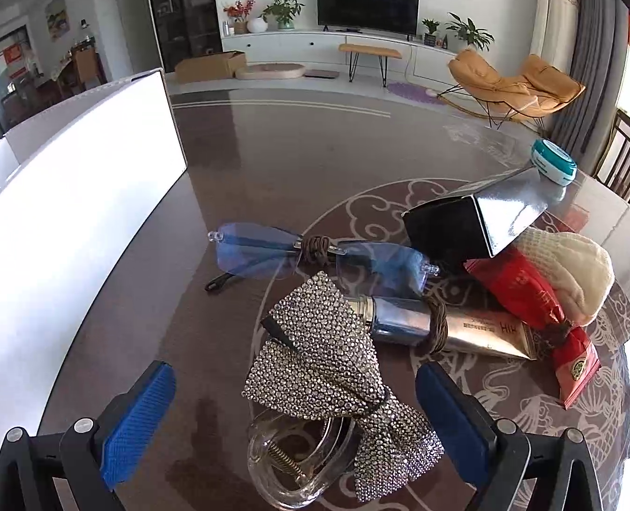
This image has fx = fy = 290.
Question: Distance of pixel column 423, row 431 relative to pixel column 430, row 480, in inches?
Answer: 1.6 inches.

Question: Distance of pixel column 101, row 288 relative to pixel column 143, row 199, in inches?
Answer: 3.0 inches.

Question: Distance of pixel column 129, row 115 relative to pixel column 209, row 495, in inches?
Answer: 9.2 inches.

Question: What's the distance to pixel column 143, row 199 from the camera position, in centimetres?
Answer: 19.5 centimetres.

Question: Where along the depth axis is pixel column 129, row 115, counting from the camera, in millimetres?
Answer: 154 millimetres.

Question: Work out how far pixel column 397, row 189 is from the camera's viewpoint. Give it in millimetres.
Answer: 230 millimetres.

